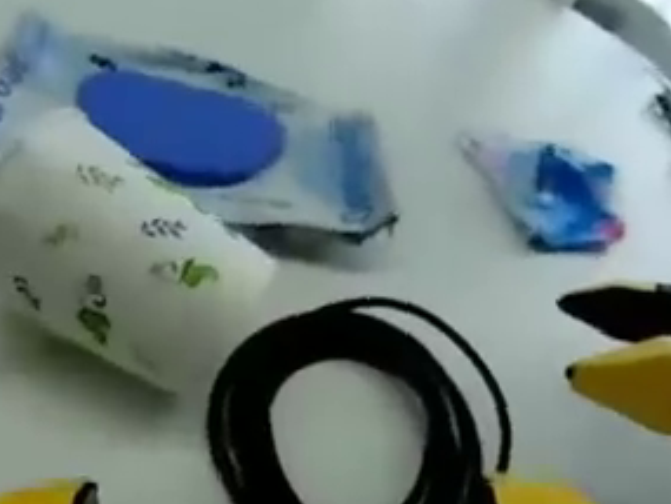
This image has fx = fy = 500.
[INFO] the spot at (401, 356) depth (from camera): 20.3 centimetres
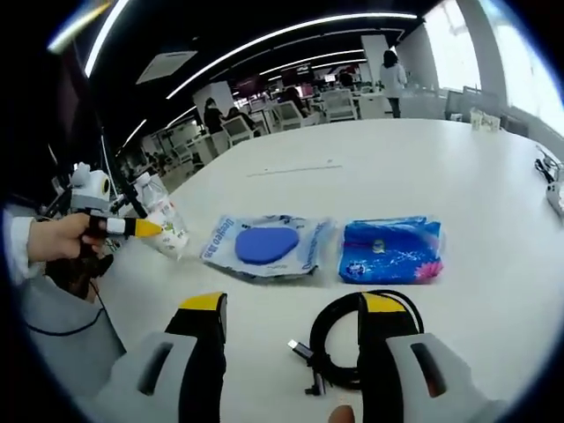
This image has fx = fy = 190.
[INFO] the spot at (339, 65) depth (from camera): 387.3 centimetres
